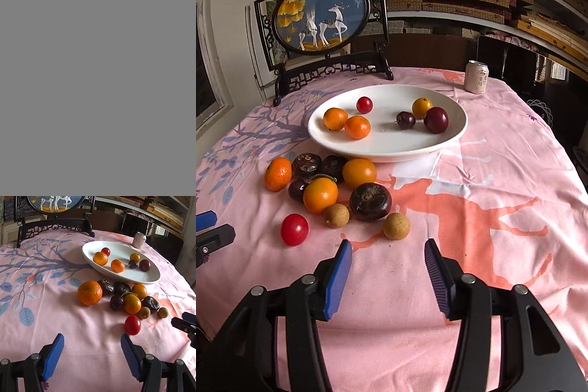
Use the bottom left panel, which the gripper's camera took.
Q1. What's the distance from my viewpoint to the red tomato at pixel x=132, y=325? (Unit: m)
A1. 0.168 m

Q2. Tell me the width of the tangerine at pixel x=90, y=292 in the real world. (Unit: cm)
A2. 4.5 cm

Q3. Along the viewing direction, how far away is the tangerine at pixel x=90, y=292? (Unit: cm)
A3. 18.5 cm

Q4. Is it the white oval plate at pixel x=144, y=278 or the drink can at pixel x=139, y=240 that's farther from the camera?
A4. The drink can

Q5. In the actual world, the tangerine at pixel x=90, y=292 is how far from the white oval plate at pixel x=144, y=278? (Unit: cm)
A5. 20.0 cm

